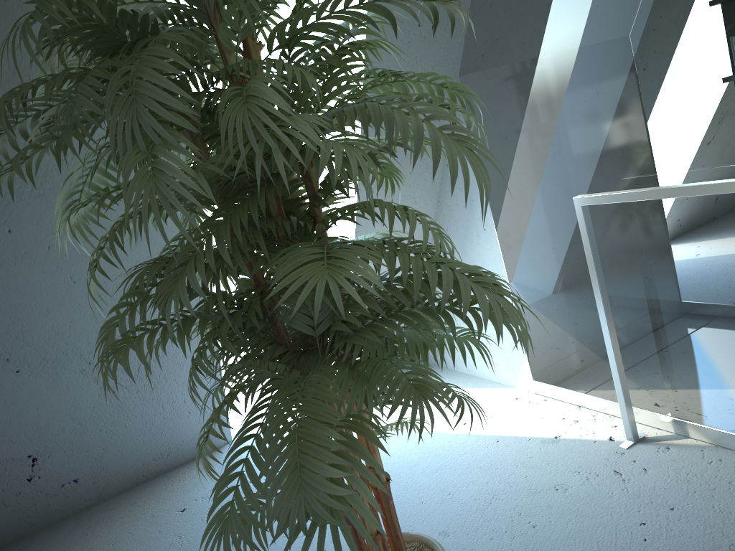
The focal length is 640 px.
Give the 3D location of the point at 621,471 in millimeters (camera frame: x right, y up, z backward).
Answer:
(802, -621, -2013)

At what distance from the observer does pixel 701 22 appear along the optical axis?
1.62 m

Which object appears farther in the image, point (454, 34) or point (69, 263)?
point (454, 34)

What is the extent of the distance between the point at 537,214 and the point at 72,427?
78.5 inches

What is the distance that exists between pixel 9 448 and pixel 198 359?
1.70m

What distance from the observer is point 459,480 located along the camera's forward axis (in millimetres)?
2230

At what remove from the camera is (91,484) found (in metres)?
2.80

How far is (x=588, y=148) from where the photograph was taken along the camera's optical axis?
6.77ft

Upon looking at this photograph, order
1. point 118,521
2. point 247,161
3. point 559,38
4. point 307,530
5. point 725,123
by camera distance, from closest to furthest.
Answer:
point 307,530 < point 247,161 < point 725,123 < point 559,38 < point 118,521

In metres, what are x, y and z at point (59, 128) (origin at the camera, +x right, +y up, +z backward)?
(-0.50, 0.24, -1.04)

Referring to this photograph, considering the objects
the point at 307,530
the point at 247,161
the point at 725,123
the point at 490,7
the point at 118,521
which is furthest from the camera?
the point at 118,521

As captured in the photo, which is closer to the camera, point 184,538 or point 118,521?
point 184,538

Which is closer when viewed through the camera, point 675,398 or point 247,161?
point 247,161

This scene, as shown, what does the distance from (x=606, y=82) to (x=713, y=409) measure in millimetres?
1058

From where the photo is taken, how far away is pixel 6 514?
263 centimetres

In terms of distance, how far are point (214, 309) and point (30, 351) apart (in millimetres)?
1261

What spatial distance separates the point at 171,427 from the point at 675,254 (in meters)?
2.17

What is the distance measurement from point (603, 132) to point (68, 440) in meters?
2.31

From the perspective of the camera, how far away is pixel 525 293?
258cm

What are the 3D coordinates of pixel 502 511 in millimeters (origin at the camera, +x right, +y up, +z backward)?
(422, -735, -1985)

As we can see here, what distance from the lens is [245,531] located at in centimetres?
110

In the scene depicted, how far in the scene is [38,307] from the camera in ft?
6.94

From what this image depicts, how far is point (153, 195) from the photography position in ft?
2.88
